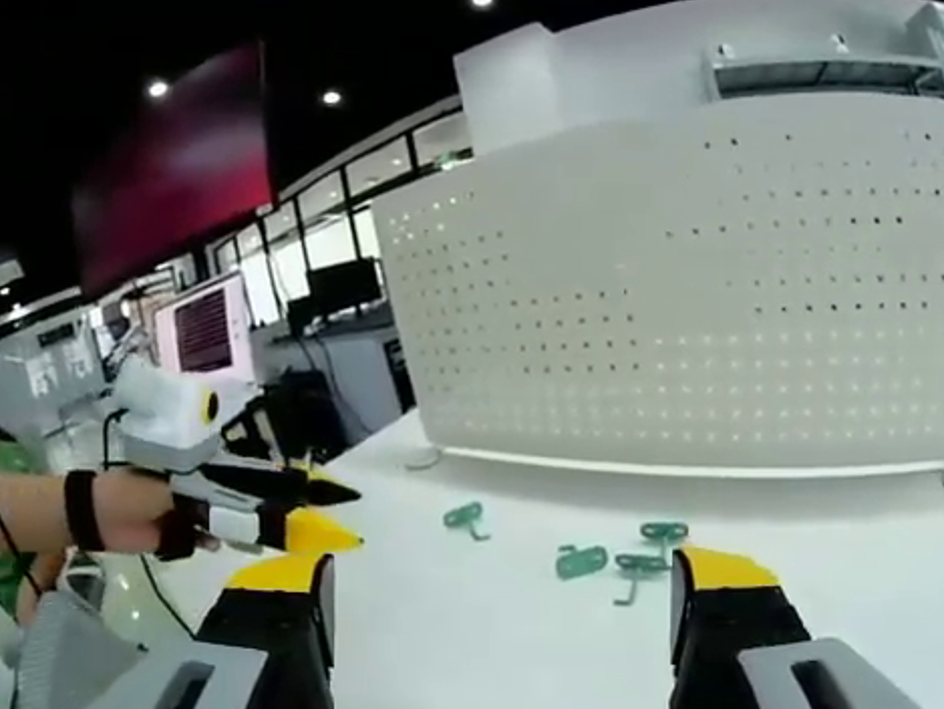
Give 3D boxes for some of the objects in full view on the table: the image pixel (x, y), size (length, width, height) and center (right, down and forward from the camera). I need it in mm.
green plastic hook: [572, 562], [41, 9, 22], [88, 176, 317] mm

